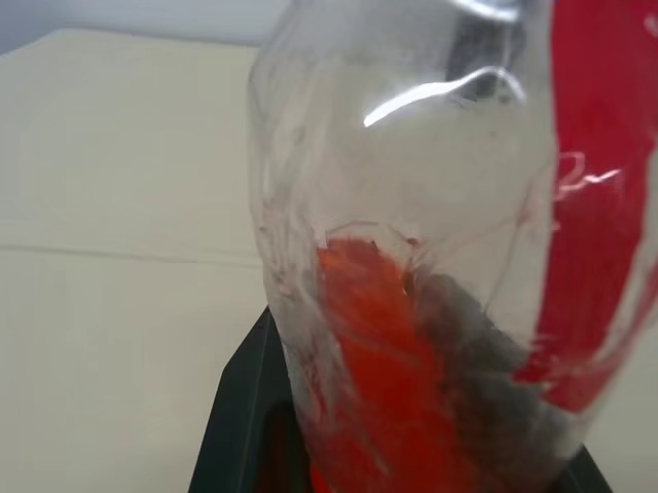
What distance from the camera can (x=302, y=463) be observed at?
0.061 metres

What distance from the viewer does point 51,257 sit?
0.654 feet

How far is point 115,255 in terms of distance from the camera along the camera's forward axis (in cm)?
20.3

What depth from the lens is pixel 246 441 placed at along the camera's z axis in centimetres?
5.7

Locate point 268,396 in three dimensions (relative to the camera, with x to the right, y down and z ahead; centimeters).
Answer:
(-1.0, 2.3, 6.3)

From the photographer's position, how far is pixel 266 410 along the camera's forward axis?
61 mm

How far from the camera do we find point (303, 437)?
0.066 meters

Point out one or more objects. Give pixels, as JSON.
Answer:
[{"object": "little red drink", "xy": [380, 379]}]

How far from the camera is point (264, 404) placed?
6.2cm

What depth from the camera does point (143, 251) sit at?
20.7 centimetres
